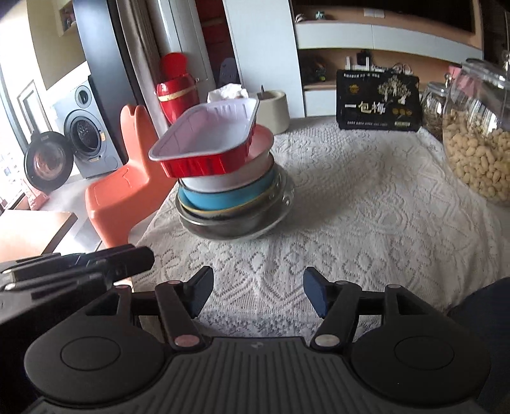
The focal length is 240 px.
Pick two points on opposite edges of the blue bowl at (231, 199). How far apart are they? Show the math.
Physical size: about 11.6 cm
Edge pixels: (187, 199), (271, 184)
Size in the image = sqrt((271 - 187)^2 + (199 - 184)^2) = 85 px
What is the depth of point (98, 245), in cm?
115.4
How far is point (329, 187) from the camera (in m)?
0.41
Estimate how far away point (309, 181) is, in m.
0.44
